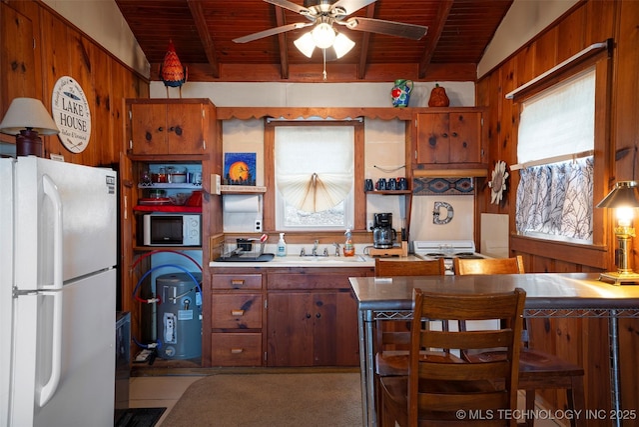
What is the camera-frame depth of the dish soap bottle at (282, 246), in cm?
360.4
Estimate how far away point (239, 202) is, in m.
3.643
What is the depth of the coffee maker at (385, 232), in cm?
356.6
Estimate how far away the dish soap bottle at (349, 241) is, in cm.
359.4
